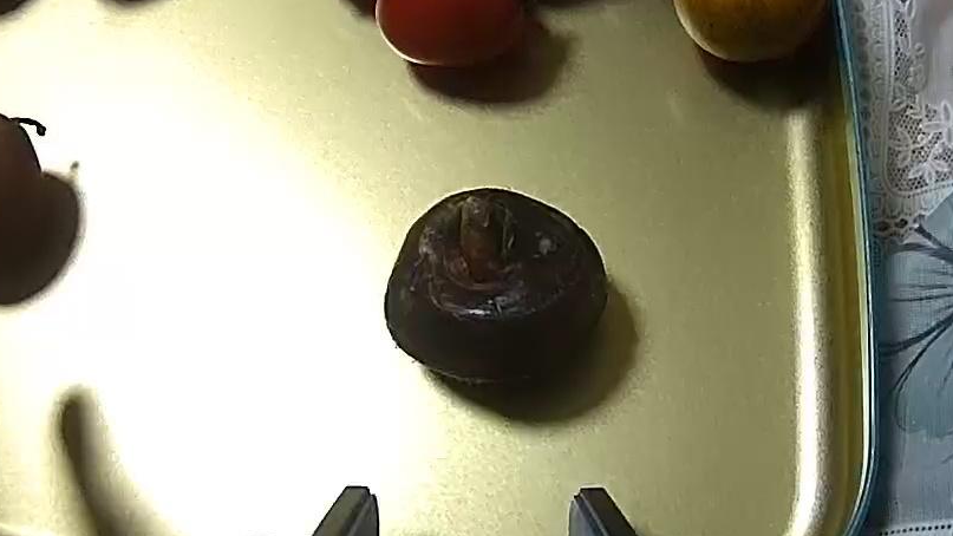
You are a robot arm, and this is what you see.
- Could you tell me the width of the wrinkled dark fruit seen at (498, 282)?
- 0.043m.
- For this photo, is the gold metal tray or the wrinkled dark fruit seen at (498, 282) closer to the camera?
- The wrinkled dark fruit.
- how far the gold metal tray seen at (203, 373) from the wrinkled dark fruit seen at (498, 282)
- 0.080m.
